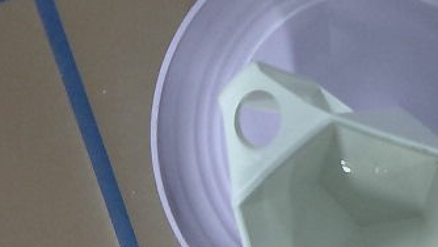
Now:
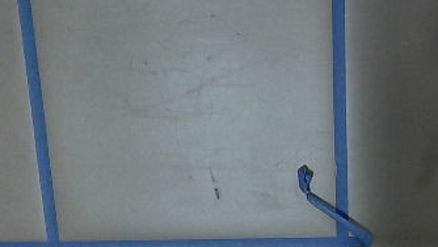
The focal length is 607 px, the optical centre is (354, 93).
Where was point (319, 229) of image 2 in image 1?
out of view
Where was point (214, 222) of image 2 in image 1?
out of view
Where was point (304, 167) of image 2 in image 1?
out of view
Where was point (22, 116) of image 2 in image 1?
out of view
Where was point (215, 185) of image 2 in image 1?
out of view
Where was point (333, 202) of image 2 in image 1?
out of view
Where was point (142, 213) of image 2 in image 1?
out of view
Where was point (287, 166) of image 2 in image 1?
out of view
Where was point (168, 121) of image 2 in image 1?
out of view
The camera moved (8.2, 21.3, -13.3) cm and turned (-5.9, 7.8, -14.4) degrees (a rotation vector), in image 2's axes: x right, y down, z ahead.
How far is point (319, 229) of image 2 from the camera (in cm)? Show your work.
Same point in image 1: out of view, so can't triangulate
Depth ≈ 50.4 cm
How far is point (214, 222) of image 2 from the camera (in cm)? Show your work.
Same point in image 1: out of view, so can't triangulate
Depth ≈ 50.3 cm
